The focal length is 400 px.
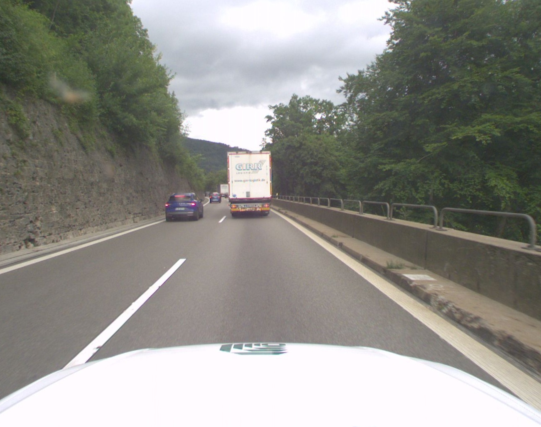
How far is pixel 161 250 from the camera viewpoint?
1068cm

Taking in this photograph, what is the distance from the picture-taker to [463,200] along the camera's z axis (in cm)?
3525

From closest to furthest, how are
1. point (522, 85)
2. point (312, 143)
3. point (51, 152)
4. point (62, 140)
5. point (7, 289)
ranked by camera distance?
point (7, 289), point (51, 152), point (62, 140), point (522, 85), point (312, 143)

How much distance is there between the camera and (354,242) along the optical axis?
11.1 metres

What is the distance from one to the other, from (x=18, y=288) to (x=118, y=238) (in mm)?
7679

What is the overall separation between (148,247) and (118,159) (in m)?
11.2

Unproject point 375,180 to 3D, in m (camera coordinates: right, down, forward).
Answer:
(7.61, -2.41, 29.69)

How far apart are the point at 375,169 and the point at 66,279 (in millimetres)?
24166

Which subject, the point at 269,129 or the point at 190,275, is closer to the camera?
the point at 190,275

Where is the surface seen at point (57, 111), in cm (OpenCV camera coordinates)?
(-817, -386, 1475)

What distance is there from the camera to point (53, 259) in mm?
9479

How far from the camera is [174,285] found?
6.74m

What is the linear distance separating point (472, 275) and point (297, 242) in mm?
6708

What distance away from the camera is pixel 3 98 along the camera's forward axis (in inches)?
436

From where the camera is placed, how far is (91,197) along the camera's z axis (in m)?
16.0

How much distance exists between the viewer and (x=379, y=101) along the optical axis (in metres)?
28.3

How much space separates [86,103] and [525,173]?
28.1 metres

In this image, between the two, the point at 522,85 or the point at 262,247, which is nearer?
the point at 262,247

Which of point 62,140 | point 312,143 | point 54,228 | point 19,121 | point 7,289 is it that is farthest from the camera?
point 312,143

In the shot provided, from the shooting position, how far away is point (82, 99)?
16426 mm

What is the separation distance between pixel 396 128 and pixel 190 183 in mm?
28171

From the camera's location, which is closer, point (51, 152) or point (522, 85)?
point (51, 152)

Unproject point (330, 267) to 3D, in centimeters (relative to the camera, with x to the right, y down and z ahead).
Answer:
(117, 104, 809)
